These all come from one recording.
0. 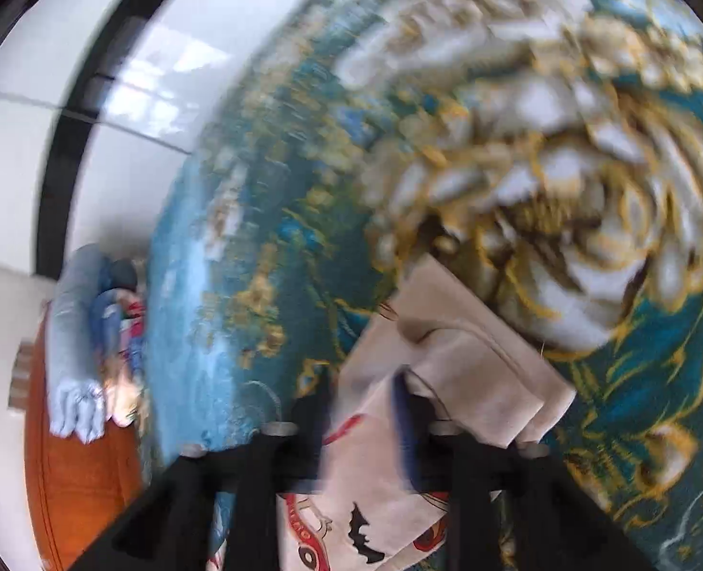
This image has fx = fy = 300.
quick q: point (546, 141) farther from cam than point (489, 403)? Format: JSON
{"result": true}

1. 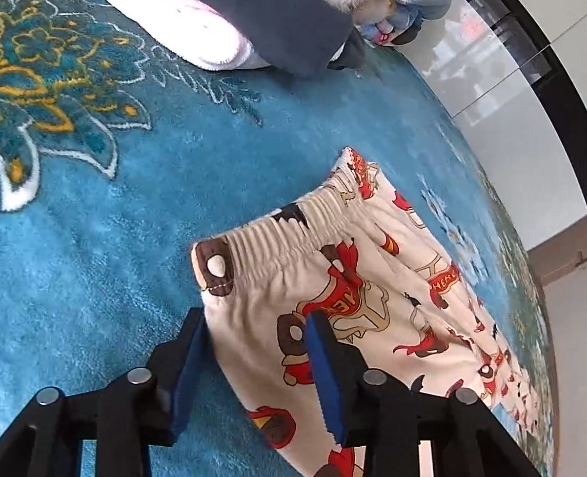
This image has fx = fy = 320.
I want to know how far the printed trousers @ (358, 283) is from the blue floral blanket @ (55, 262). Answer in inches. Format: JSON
{"result_in": 5.6}

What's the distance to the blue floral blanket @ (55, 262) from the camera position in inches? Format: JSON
{"result_in": 3.3}

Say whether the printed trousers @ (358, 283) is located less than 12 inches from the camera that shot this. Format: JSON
{"result": true}

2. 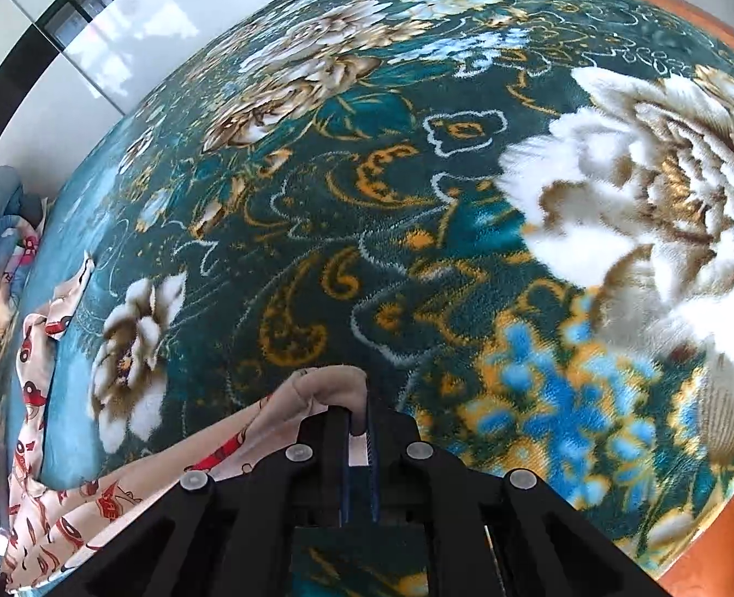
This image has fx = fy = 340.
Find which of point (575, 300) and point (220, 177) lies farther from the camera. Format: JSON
{"result": "point (220, 177)"}

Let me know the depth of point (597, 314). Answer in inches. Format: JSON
{"result_in": 4.4}

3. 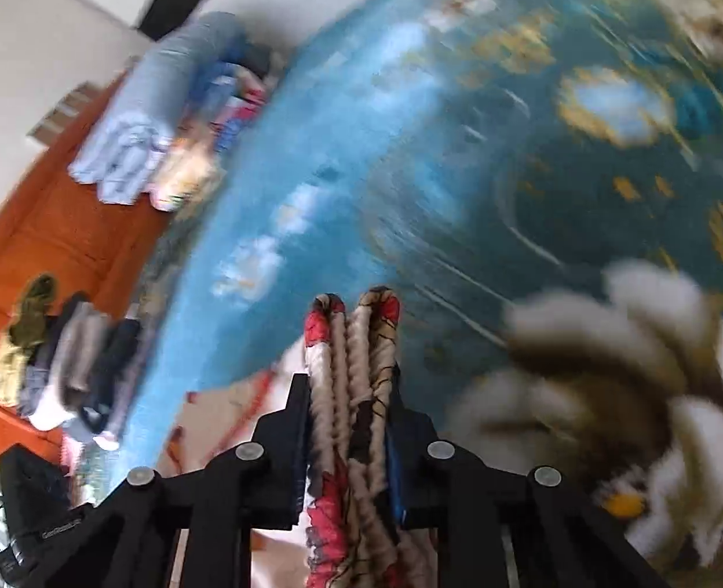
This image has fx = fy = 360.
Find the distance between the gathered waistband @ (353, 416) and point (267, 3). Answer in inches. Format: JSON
{"result_in": 69.6}

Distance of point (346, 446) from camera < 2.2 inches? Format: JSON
{"result": false}

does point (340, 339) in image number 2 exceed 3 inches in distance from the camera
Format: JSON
{"result": true}

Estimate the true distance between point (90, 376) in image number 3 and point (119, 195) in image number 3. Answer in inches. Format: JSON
{"result_in": 31.2}

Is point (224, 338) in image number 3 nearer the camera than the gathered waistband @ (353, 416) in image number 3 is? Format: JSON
{"result": false}

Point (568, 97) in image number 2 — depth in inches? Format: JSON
{"result_in": 6.5}

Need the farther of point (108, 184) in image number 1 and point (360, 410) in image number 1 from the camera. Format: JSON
{"result": "point (108, 184) in image number 1"}

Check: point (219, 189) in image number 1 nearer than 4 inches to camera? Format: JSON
{"result": false}

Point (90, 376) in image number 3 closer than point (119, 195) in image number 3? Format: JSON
{"result": true}

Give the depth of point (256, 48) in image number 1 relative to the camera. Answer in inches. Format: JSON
{"result_in": 7.1}

